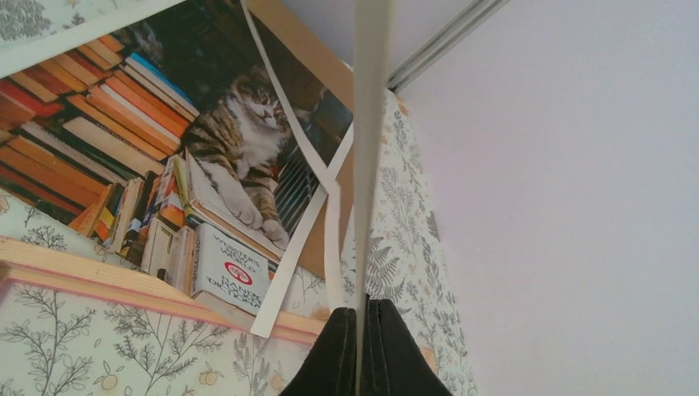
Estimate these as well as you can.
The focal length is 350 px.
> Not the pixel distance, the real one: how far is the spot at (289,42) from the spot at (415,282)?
~41.3 cm.
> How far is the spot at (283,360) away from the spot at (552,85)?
~52.3 cm.
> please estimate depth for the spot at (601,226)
~43.4 cm.
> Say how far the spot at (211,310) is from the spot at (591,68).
~56.0 cm.
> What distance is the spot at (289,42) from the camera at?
~55.2 cm.
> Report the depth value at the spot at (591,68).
~48.6 cm.
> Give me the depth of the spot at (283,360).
~32.8 cm.
